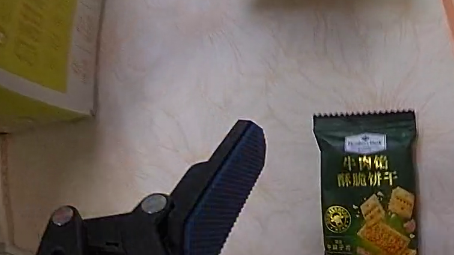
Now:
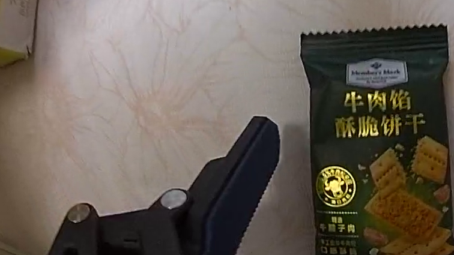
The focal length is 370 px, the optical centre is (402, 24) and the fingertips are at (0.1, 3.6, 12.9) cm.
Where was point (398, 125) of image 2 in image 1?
[379, 179]
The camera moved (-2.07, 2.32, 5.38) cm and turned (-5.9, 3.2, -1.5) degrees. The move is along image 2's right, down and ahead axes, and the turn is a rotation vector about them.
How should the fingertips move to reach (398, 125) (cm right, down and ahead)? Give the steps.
Match in image 1: (379, 179)
Lens distortion: large, but it mostly cancels out here
Corrected for the turn = (379, 179) rotated by (5.9, -3.2, 1.5) degrees = (356, 136)
Parallax in x = 356 - 398 = -42 px
Pixels from centre = 356 - 402 = -46 px
Depth = (focal length * move right - pixels from centre * move ahead) / parallax = (370 * (-2.07) - (-46) * 5.38) / (-42) = (-765.9 - (-247.48)) / (-42) = -518.42 / (-42) = 12.3 cm
Right of the camera = (x - centre x) * depth / focal length = (398 - 402) * 12.3 / 370 = -0.1 cm
Down from the camera = (y - centre y) * depth / focal length = (125 - 24) * 12.3 / 370 = 3.4 cm
Offset = (right, down, depth) - fingertips = (-0.1, 3.4, 12.3) - (0.1, 3.6, 12.9) = (-0.2, -0.2, -0.6) cm
Between the fingers? yes
